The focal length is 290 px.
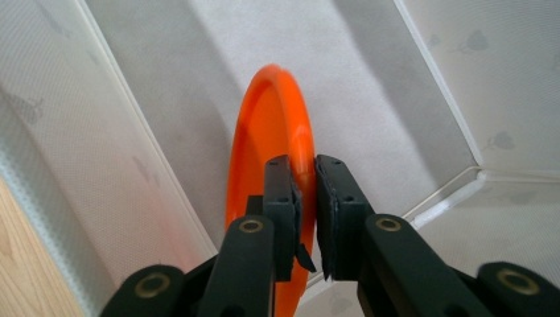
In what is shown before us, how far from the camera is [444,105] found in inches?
11.19

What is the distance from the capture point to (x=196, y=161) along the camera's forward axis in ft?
0.822

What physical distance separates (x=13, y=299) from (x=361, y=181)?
30.5 cm

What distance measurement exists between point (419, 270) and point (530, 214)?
0.229 m

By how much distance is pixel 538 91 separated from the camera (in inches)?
8.48

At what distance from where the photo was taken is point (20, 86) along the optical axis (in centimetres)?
9.8

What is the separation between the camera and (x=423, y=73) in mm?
283

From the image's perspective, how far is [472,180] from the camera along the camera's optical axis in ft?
0.941

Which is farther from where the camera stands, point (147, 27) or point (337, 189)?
point (147, 27)

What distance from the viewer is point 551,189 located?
223 millimetres

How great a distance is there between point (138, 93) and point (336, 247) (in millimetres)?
230

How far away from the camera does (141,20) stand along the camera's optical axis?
24.8 centimetres

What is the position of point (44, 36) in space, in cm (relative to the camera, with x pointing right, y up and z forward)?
(-11.5, 6.0, 13.9)

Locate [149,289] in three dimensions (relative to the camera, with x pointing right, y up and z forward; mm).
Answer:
(-25, -26, 56)

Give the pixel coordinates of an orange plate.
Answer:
[263, 132]

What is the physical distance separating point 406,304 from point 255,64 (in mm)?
241

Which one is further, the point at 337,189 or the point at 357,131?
the point at 357,131
